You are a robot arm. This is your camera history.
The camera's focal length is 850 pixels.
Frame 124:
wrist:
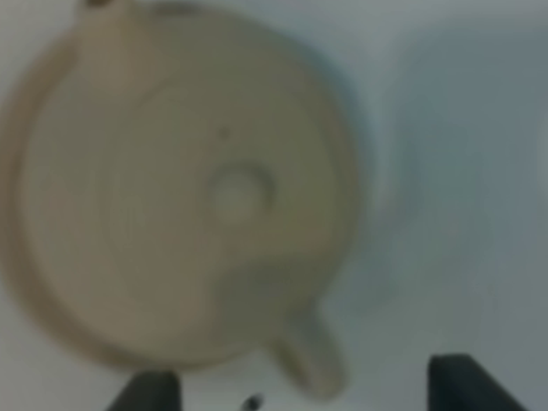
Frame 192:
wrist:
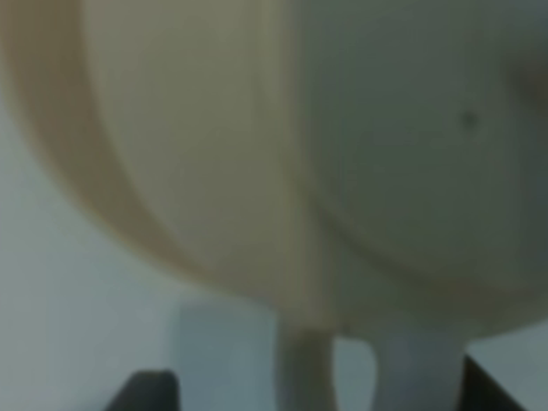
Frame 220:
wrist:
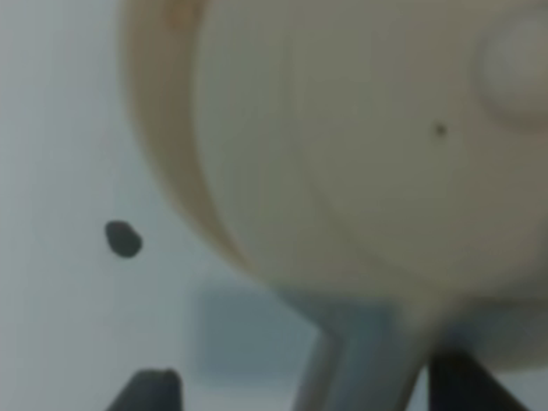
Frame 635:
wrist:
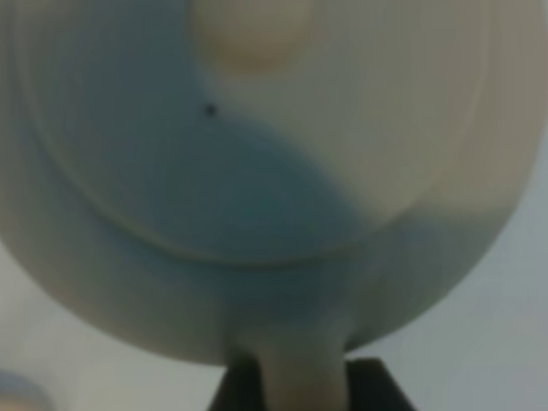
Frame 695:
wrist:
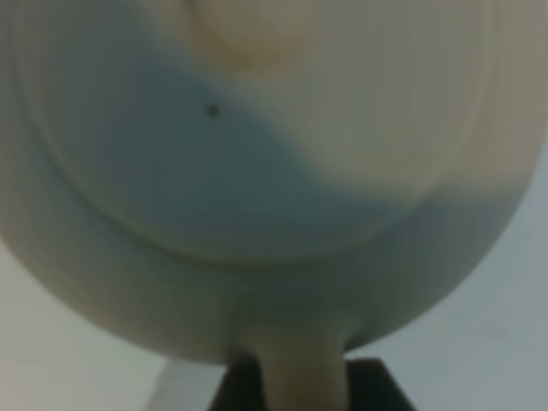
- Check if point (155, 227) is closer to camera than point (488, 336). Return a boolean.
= True
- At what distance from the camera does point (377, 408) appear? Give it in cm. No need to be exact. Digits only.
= 10
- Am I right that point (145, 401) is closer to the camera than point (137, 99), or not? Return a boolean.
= False
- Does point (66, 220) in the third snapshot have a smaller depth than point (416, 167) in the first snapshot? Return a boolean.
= True
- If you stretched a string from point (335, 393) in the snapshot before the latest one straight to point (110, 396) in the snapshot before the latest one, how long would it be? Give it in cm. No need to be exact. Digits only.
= 22
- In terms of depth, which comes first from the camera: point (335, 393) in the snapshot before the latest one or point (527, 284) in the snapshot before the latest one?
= point (335, 393) in the snapshot before the latest one
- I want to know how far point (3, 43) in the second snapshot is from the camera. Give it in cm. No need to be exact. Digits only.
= 14
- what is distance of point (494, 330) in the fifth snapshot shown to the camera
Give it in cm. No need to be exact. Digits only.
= 37
